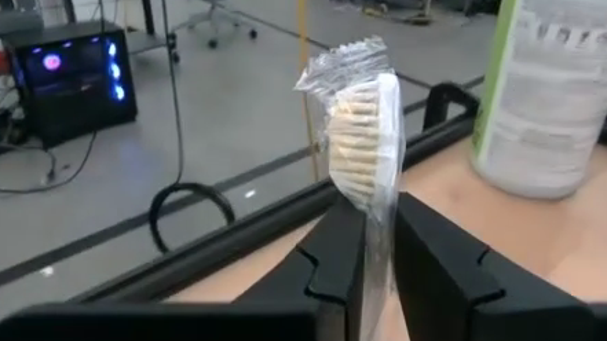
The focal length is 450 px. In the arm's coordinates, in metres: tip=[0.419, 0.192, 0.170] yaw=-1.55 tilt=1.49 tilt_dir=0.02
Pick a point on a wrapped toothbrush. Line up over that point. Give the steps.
Wrapped toothbrush: at (361, 146)
Spot straight below the gripper: (373, 207)
Error right in the image: about -0.005 m
Error up in the image: about 0.000 m
Image right, in the arm's axes = (cos(yaw), sin(yaw)) = (cos(-1.55), sin(-1.55)) = (0.021, -1.000)
Image up, in the arm's axes = (-sin(yaw), cos(yaw)) = (1.000, 0.021)
Move = error right * image right + error up * image up = -0.005 * (0.021, -1.000) + 0.000 * (1.000, 0.021) = (0.000, 0.005) m
Goal = tip + move = (0.419, 0.192) + (0.000, 0.005) = (0.419, 0.197) m
Distance to move = sqrt(0.000^2 + 0.005^2) = 0.005 m
Lined up already (within 0.02 m)? 0.005 < 0.02, so yes
